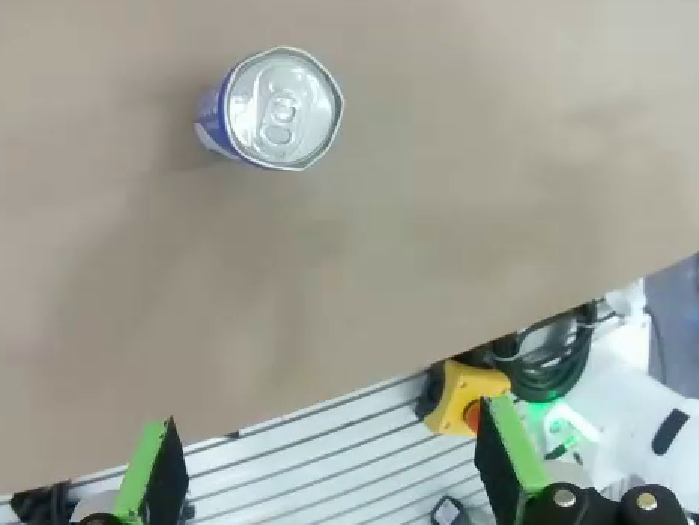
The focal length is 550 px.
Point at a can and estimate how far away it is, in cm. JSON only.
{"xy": [272, 116], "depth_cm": 21.7}
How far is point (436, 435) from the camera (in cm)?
62.2
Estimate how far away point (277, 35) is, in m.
0.33
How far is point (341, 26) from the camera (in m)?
0.34
